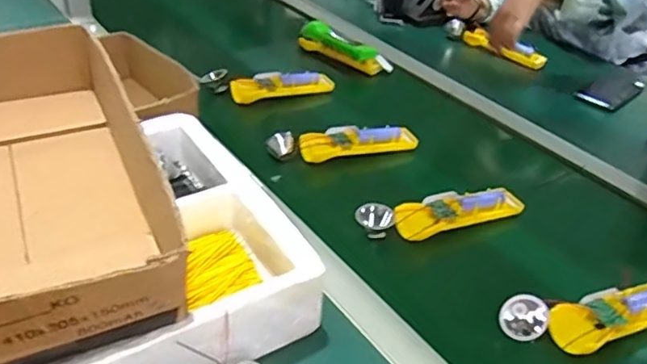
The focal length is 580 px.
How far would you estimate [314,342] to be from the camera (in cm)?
53.3

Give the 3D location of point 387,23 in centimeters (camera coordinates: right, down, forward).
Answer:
(13.3, -32.9, 120.1)

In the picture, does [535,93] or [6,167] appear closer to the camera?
[6,167]

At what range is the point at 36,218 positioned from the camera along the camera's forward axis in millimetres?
527

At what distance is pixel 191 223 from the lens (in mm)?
588

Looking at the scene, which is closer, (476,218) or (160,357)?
(160,357)

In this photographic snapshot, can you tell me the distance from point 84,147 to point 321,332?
1.057 feet

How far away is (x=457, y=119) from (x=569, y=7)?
26.1 centimetres

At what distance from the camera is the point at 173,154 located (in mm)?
694

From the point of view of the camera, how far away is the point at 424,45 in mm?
1203

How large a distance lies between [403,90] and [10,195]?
0.68m

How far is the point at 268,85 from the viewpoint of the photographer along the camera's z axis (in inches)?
35.56

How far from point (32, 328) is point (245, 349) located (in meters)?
0.18

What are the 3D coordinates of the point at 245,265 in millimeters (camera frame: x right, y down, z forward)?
(-74, 79, 553)

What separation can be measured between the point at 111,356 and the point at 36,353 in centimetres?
4.9

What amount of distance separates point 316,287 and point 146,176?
17.3 cm

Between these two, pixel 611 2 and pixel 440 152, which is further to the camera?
pixel 440 152

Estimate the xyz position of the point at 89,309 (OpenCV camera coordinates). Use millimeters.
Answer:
(-155, 84, 387)

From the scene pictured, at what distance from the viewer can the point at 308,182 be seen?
2.620 feet

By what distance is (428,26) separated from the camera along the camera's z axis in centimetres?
120.5

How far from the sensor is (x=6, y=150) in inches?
23.95

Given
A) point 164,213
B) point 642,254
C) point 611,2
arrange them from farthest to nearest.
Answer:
point 611,2, point 642,254, point 164,213

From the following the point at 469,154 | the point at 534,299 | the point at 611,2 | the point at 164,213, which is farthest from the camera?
the point at 469,154
